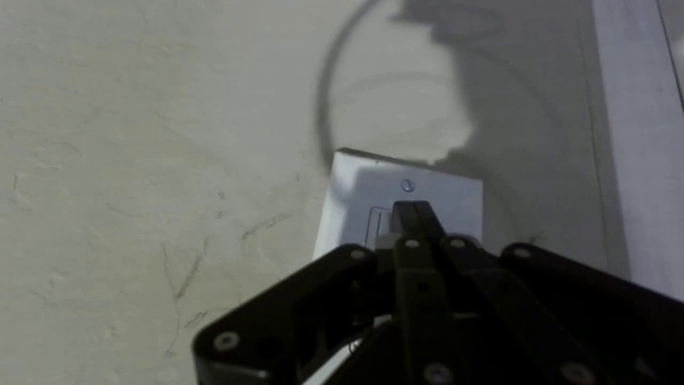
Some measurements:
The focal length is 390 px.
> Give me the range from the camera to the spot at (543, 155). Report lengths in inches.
Approx. 8.9 inches.
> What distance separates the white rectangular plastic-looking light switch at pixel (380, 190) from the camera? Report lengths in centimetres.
Approx. 19.7 centimetres.
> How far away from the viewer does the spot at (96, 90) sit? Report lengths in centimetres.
Approx. 21.3 centimetres.
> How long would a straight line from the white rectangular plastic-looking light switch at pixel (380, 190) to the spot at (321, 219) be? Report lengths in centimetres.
Approx. 3.3 centimetres.
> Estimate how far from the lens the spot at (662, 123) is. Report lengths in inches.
Approx. 9.6 inches.
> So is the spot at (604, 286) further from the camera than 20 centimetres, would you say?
Nope.
